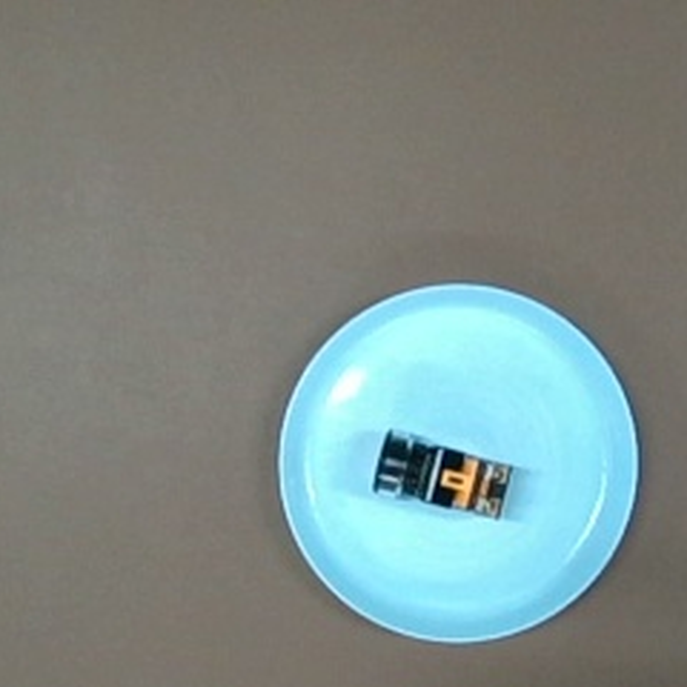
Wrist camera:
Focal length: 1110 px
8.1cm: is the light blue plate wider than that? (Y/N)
Y

